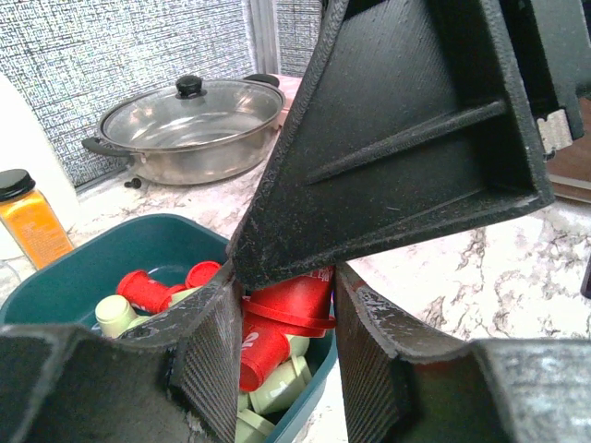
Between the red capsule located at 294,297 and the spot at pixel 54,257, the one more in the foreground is the red capsule located at 294,297.
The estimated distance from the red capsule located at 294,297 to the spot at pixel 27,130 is 41.3 cm.
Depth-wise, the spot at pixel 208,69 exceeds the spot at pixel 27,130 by 32.2 cm.
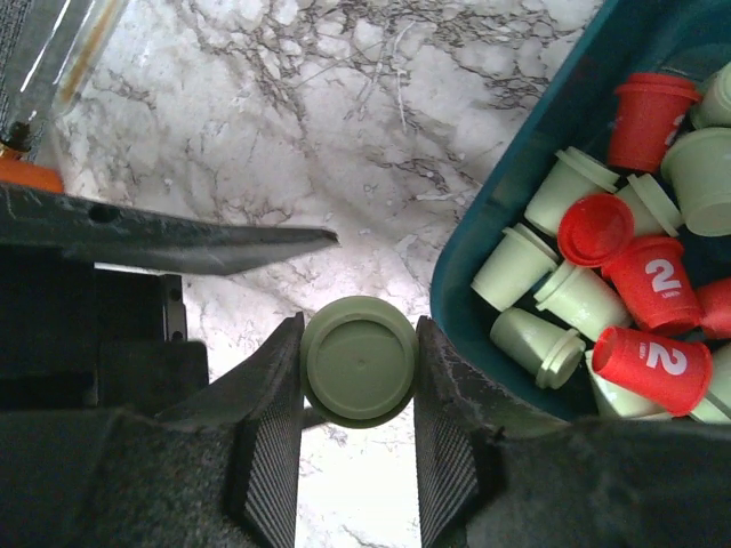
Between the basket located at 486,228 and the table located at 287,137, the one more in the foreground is the basket.
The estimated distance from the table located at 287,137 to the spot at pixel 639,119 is 24.6 cm.
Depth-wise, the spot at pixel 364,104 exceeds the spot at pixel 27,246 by 18.7 cm.
